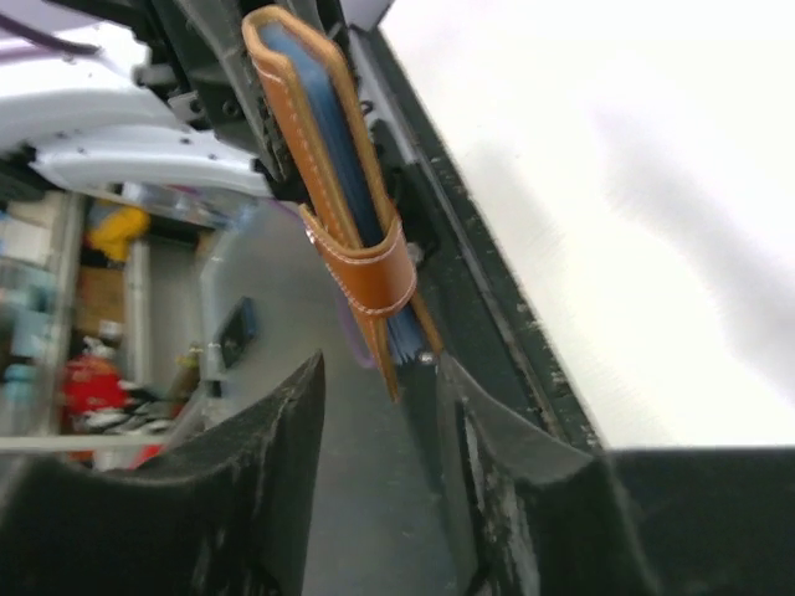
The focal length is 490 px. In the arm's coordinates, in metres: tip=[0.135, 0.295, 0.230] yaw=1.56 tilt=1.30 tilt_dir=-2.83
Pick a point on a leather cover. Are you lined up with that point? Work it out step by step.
Leather cover: pixel (377, 276)
Spot straight below the gripper: (667, 398)
Offset right in the image: about -0.013 m
Offset up in the image: about 0.034 m
Image right, in the arm's axes = (cos(yaw), sin(yaw)) = (cos(1.56), sin(1.56)) = (0.011, 1.000)
Image up, in the arm's axes = (-sin(yaw), cos(yaw)) = (-1.000, 0.011)
Move = offset right * image right + offset up * image up = -0.013 * (0.011, 1.000) + 0.034 * (-1.000, 0.011) = (-0.034, -0.013) m
Goal = tip + move = (0.135, 0.295) + (-0.034, -0.013) = (0.101, 0.282) m
Length of the move = sqrt((-0.034)^2 + (-0.013)^2) = 0.036 m
Lined up (within 0.02 m)? 0.036 >= 0.02, so no
